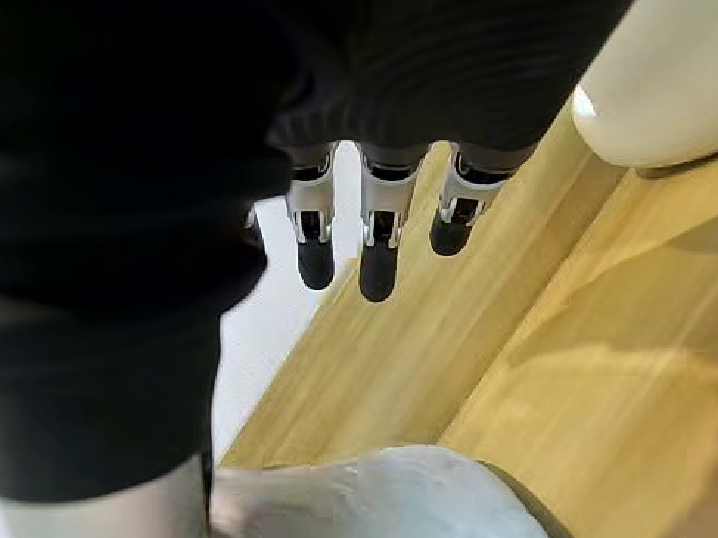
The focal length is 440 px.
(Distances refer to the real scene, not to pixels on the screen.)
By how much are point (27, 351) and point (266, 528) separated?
6.4 cm

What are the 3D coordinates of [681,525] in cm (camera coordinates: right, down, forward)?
(5.3, 4.2, 7.1)

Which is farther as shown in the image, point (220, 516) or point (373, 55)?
point (220, 516)

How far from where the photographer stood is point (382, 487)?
10.1 centimetres

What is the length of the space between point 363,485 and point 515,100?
8.5 centimetres

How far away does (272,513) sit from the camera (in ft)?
0.29

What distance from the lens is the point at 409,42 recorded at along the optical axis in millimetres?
52

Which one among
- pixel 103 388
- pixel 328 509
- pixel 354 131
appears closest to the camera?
pixel 103 388

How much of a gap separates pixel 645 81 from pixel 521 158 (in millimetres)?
67

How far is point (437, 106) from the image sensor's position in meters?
0.07

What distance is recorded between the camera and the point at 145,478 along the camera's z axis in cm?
5.8

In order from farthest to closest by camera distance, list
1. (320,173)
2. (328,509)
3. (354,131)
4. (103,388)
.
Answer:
(320,173)
(328,509)
(354,131)
(103,388)

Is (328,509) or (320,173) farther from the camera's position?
(320,173)

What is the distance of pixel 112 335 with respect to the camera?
0.05 m

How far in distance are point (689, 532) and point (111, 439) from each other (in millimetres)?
88

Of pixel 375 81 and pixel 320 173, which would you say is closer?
pixel 375 81

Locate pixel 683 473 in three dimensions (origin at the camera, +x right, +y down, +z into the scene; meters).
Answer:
(0.057, 0.036, 0.077)

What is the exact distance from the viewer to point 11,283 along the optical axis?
4.3 cm

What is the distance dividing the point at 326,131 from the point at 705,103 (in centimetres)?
10.8

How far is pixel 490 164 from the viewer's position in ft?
0.31

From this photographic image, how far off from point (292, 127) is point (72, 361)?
41mm

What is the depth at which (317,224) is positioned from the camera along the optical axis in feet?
0.45

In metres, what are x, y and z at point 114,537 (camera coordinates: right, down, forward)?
(-0.033, 0.036, 0.057)
